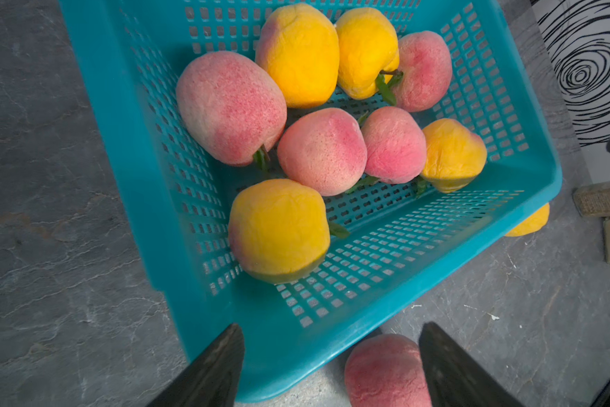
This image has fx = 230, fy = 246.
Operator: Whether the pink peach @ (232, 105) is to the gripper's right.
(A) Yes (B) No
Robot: B
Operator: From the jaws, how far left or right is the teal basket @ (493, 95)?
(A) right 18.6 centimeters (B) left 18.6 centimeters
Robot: A
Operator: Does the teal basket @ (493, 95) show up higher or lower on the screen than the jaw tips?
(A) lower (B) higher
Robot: B
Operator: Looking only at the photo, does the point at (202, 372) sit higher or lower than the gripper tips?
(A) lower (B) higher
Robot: A
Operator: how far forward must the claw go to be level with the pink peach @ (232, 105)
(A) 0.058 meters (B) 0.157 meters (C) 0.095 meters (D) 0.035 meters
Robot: C
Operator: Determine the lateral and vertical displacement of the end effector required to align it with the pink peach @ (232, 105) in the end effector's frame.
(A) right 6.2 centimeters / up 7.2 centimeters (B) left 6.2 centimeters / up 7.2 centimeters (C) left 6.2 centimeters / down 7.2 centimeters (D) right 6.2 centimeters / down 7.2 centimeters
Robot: B
